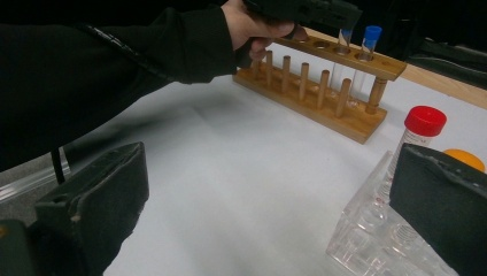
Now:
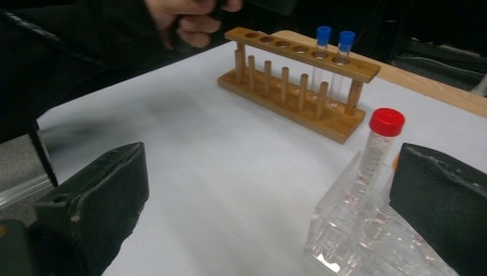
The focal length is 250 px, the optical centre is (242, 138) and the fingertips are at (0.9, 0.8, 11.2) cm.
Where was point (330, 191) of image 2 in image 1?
[358, 192]
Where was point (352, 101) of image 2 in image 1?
[374, 100]
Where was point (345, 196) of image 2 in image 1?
[374, 198]
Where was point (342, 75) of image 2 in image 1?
[365, 72]
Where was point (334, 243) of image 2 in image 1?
[358, 246]
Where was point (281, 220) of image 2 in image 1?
[301, 220]
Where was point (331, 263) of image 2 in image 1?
[353, 266]
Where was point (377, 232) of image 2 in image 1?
[406, 237]
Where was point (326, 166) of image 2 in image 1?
[346, 166]
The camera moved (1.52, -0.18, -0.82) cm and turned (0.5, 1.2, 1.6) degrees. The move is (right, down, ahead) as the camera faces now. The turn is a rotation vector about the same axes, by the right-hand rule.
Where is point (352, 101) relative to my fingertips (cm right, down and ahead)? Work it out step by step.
Same point in image 1: (374, 100)
Lens distortion: small, but the parallax is too slight for a reliable depth
Depth ~ 33.4 cm
Right of the camera = (x - centre x) * depth / focal length = (352 - 242) * 33.4 / 250 = 14.7 cm
Down from the camera = (y - centre y) * depth / focal length = (101 - 138) * 33.4 / 250 = -4.9 cm
From the fingertips = (right, down, depth) - fingertips = (14.7, -4.9, 33.4) - (0.9, 0.8, 11.2) = (13.8, -5.7, 22.2) cm
Is that point where the fingertips would close? no
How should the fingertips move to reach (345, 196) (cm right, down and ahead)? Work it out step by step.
Same point in image 1: (374, 198)
Lens distortion: small
Corrected for the turn = (374, 198) rotated by (-0.5, -1.2, -1.6) degrees = (369, 196)
Parallax in x = 369 - 345 = 24 px
Pixels from centre = 369 - 242 = 127 px
Depth = (focal length * move right - pixels from centre * move ahead) / parallax = (250 * 1.52 - 127 * (-0.82)) / 24 = (380 - (-104.14)) / 24 = 484.14 / 24 = 20.2 cm
Right of the camera = (x - centre x) * depth / focal length = (345 - 242) * 20.2 / 250 = 8.3 cm
Down from the camera = (y - centre y) * depth / focal length = (196 - 138) * 20.2 / 250 = 4.7 cm
From the fingertips = (right, down, depth) - fingertips = (8.3, 4.7, 20.2) - (0.9, 0.8, 11.2) = (7.4, 3.9, 9.0) cm
Is that point where the fingertips would close? no
